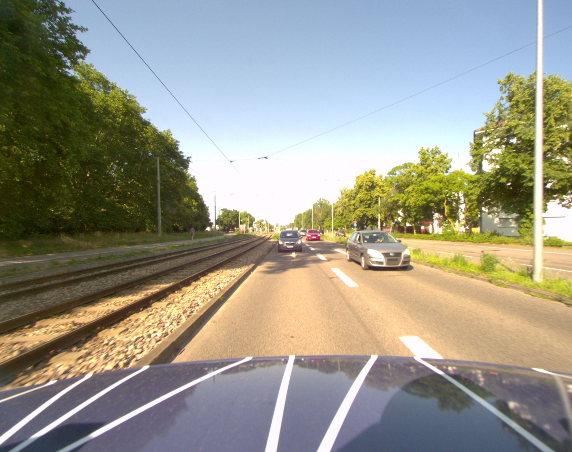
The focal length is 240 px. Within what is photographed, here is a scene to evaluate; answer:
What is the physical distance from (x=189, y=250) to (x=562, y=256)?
72.1ft

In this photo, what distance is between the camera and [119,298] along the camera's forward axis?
5.91 meters

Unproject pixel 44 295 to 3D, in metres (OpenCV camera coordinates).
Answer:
(-5.73, 1.66, 5.89)

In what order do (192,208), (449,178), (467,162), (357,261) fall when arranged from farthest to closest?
1. (192,208)
2. (449,178)
3. (467,162)
4. (357,261)

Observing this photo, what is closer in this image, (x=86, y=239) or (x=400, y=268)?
(x=400, y=268)

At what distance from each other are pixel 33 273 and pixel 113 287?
3756mm

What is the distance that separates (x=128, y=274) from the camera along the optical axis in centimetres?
866

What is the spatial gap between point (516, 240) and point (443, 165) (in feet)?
46.8

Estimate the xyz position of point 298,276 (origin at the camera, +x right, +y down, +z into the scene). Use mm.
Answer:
(472, 1806, 8616)

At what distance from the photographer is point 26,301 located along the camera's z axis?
5.46 m

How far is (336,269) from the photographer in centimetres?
923

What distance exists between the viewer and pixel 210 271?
334 inches

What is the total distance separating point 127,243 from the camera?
20633mm

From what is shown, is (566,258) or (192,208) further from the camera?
(192,208)

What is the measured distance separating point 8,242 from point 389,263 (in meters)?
27.8

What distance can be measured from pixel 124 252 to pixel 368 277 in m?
15.1

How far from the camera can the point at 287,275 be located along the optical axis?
8.63 meters

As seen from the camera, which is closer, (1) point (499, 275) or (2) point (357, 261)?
(1) point (499, 275)

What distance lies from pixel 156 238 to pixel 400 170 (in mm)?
36634

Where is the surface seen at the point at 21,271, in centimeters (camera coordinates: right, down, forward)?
(-880, 151, 830)

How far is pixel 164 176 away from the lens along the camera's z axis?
32.4m

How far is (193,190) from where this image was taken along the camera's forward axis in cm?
7604

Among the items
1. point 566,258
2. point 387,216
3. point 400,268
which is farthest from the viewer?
point 387,216
